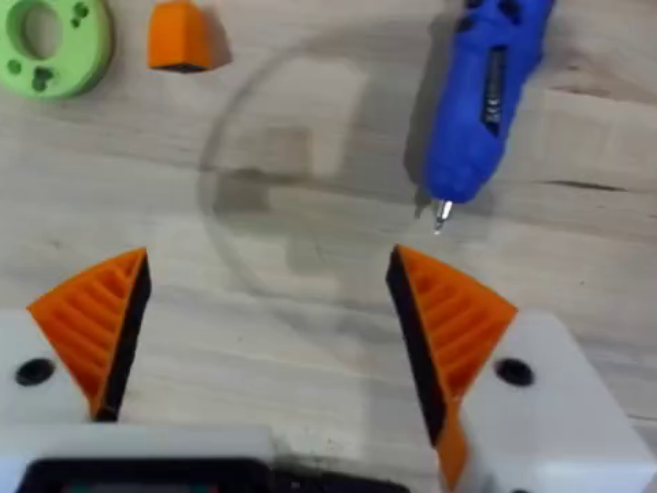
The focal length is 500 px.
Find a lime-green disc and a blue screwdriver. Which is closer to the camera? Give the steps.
Lime-green disc: pixel (54, 77), depth ≈ 33.2 cm
Blue screwdriver: pixel (500, 26), depth ≈ 28.6 cm
Comparison: 28.6 < 33.2
Closer: blue screwdriver
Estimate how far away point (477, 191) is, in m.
0.319
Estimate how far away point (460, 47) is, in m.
0.298
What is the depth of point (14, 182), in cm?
37.6
